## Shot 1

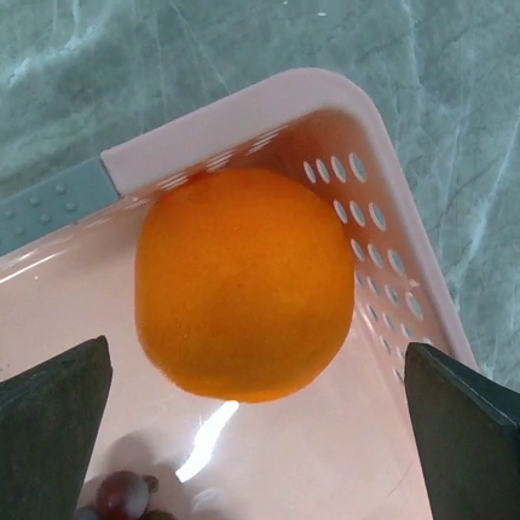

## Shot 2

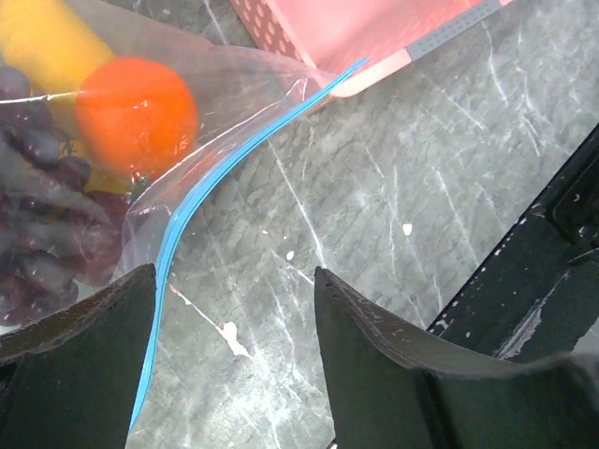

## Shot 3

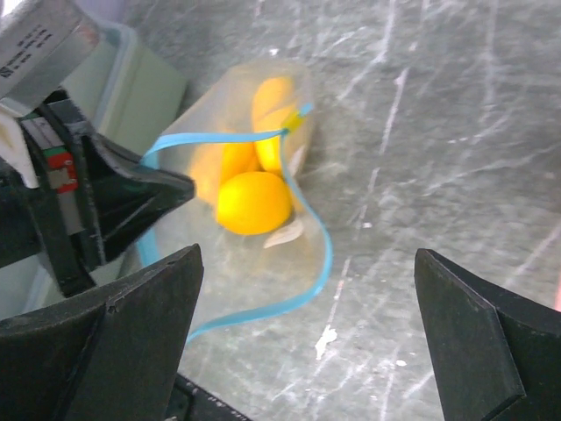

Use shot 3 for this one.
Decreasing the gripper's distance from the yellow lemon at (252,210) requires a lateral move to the left.
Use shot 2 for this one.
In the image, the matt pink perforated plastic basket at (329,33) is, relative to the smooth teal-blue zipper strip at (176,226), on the right.
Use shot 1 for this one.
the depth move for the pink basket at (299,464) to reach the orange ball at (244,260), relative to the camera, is closer
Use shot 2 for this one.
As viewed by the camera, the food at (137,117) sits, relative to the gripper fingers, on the left.
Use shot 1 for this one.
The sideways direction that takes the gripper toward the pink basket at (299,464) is right.
